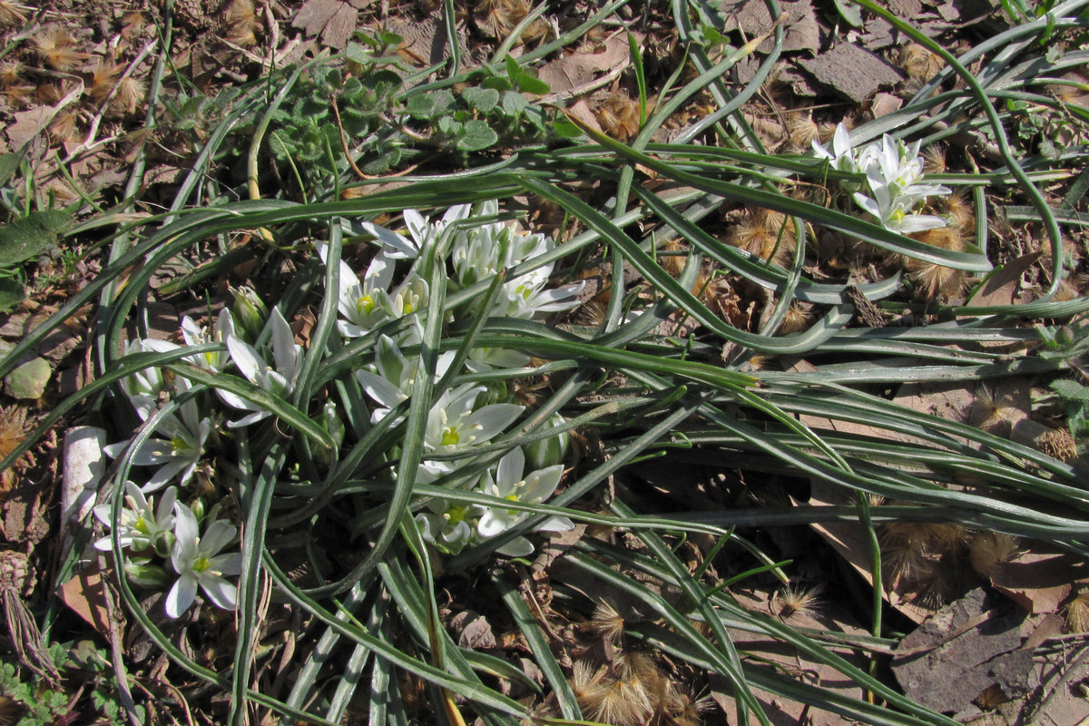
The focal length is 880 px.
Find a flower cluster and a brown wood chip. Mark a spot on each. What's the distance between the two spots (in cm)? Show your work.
Flower cluster: at (386, 386), depth ≈ 22.5 cm
Brown wood chip: at (851, 71), depth ≈ 33.4 cm
Offset across the image ≈ 19.6 cm
Depth offset = 33.4 - 22.5 = 10.9 cm
Straight-line distance = √(offset across the image² + depth offset²) = √(19.6² + 10.9²) = 22.4 cm
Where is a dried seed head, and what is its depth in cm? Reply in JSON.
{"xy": [917, 547], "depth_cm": 25.8}
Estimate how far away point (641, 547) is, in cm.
24.9
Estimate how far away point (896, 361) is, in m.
0.276
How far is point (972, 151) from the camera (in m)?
0.326
